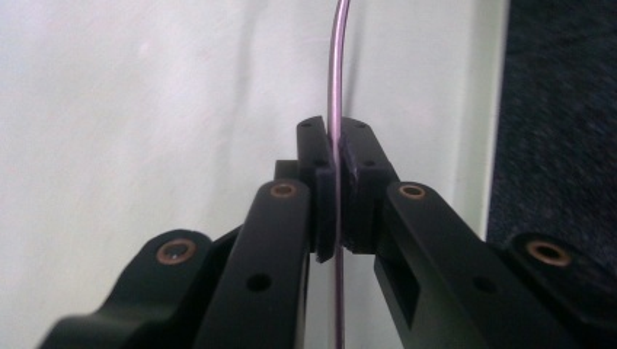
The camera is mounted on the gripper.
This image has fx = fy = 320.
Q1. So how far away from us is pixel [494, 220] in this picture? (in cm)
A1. 16.9 cm.

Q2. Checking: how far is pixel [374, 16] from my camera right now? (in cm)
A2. 15.5 cm.

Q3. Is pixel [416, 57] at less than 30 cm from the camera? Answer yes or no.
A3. Yes.

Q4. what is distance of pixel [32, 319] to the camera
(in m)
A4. 0.119 m.

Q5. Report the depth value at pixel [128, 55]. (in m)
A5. 0.137 m.

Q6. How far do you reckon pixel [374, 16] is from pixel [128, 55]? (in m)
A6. 0.115 m.

